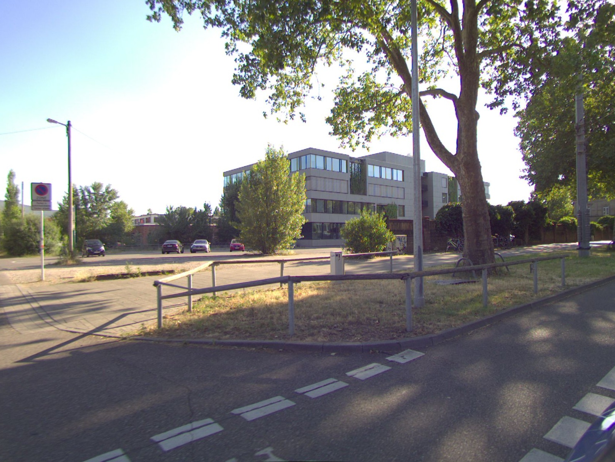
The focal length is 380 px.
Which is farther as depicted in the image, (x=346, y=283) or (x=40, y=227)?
(x=40, y=227)

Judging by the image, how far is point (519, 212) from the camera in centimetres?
3862

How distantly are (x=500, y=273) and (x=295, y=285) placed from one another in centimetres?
646

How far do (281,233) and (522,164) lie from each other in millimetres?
20092

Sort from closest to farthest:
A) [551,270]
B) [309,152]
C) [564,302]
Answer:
[564,302], [551,270], [309,152]

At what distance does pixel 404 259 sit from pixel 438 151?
7459 millimetres

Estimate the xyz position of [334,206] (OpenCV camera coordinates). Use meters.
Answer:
(5.25, -4.49, 74.27)

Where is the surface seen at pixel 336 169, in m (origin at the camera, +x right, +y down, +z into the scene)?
(5.44, -10.84, 70.03)

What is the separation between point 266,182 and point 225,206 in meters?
44.6

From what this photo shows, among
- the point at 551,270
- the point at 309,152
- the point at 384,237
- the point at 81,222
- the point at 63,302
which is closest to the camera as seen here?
the point at 63,302

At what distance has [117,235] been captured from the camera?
181ft

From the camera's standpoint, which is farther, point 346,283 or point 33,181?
point 33,181

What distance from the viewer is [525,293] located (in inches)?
328

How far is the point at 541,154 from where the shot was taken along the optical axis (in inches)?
1119

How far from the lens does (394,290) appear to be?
8.93 meters

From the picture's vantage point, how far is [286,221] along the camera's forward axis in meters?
34.1

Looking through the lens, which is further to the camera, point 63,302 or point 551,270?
point 551,270

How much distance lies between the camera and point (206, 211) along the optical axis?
66.0m

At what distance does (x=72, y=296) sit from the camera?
32.2 feet

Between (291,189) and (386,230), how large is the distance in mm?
13409

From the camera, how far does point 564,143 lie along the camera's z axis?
89.2ft

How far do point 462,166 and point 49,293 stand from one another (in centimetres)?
1255

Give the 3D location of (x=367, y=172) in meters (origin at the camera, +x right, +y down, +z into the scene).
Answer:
(11.89, -11.22, 75.54)
